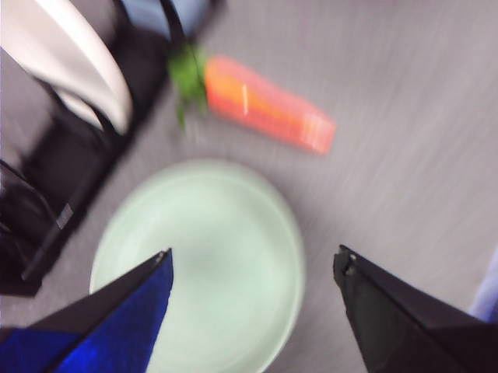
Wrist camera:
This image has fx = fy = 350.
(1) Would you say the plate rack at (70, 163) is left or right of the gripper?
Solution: left
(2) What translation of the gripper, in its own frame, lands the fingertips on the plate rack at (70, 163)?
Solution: 21.4 centimeters to the left, 4.7 centimeters down, 28.1 centimeters forward
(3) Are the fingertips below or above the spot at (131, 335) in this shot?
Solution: above
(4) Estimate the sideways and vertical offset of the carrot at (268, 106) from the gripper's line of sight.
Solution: 1.3 centimeters to the right, 2.6 centimeters up
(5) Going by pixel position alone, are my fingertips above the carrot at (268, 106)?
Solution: no
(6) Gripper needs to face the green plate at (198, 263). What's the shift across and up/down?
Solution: 5.5 centimeters to the left, 11.6 centimeters down
